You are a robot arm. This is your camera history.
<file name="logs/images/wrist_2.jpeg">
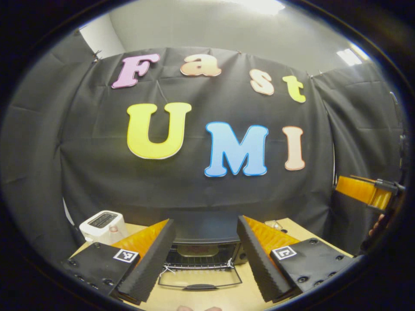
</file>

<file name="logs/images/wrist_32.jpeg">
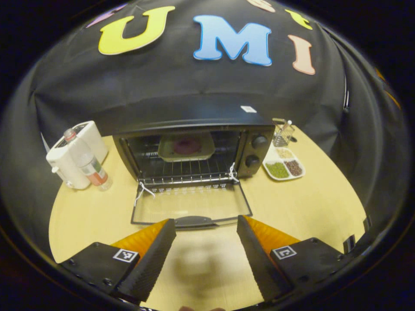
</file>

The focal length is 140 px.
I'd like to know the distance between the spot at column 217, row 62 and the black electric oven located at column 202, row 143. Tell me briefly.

38.9 cm

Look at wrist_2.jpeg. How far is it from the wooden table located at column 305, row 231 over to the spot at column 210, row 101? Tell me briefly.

Close to 102.2 cm.

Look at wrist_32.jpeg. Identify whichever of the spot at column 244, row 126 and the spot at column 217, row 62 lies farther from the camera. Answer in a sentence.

It would be the spot at column 217, row 62.

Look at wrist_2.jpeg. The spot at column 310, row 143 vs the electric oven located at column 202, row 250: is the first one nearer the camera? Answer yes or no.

no

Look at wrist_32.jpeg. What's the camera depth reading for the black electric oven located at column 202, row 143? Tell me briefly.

Looks like 41.2 cm.

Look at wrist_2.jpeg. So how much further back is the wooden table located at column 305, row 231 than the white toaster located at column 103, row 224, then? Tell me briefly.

Just about 16.5 cm.

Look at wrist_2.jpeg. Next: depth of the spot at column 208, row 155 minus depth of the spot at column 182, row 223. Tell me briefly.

By about 25.8 cm.

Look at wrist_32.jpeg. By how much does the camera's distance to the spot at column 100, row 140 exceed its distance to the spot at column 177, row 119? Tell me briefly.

Around 15.2 cm deeper.

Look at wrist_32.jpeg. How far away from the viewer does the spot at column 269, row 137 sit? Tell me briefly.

Approximately 29.2 cm.

